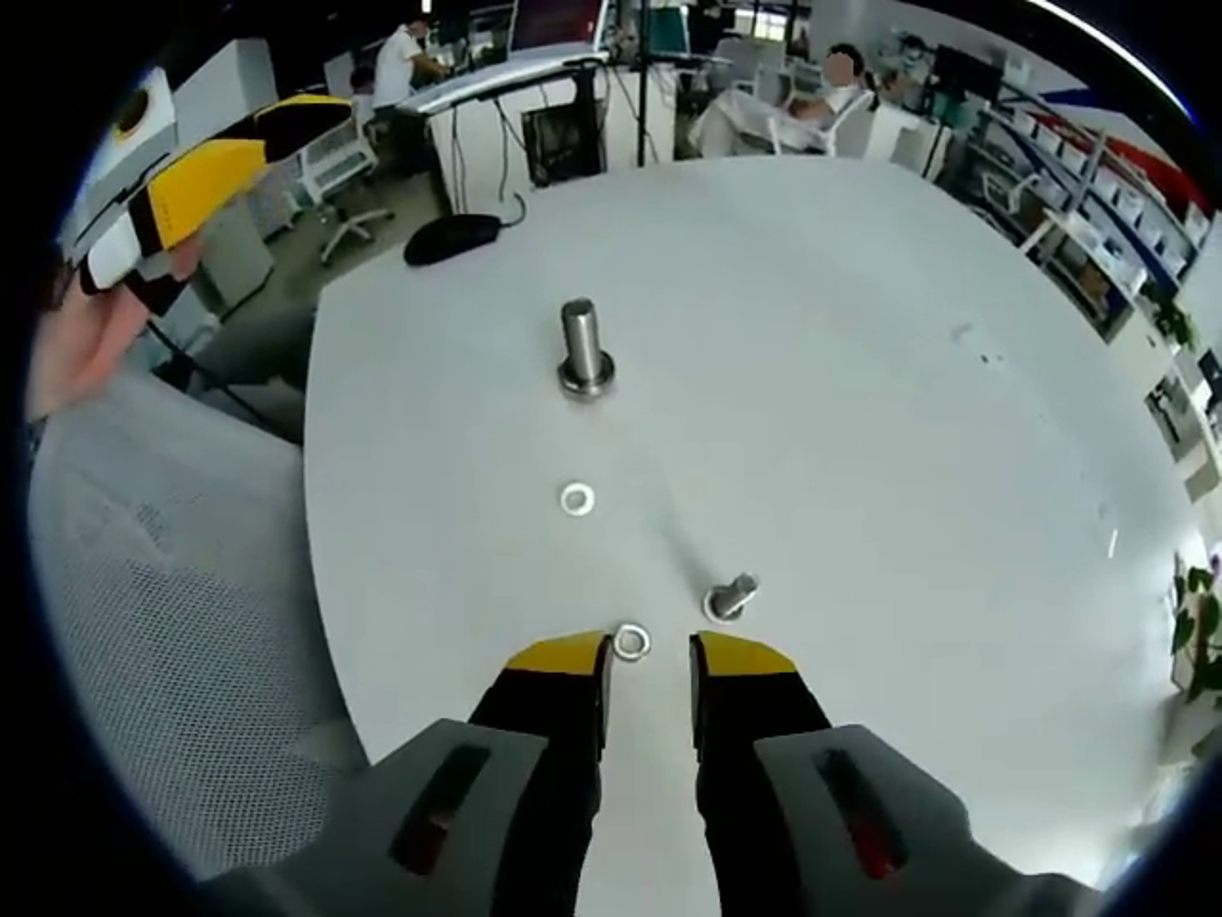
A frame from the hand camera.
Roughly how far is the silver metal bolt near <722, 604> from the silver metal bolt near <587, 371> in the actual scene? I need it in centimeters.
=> around 15.3cm
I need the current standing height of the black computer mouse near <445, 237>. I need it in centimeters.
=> around 3.3cm
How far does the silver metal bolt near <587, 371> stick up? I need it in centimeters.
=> around 6.8cm
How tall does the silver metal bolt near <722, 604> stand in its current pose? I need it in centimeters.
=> around 6.3cm
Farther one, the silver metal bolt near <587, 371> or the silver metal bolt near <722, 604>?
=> the silver metal bolt near <587, 371>
